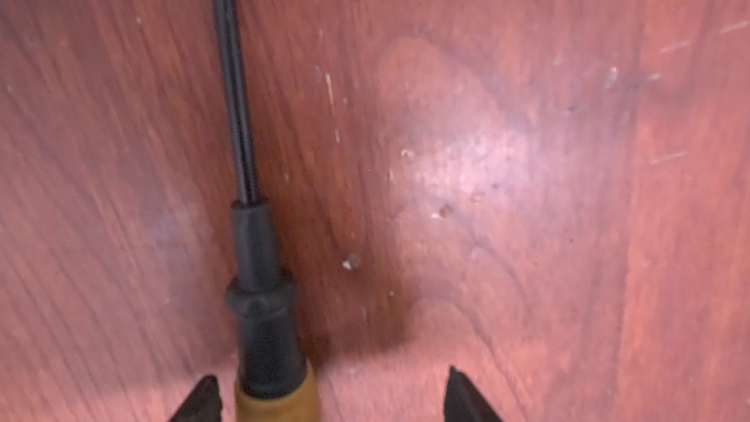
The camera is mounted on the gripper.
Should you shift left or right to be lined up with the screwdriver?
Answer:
Left.
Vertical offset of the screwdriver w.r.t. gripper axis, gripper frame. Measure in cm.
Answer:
Down by 0.7 centimeters.
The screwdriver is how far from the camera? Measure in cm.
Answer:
~9.6 centimeters.
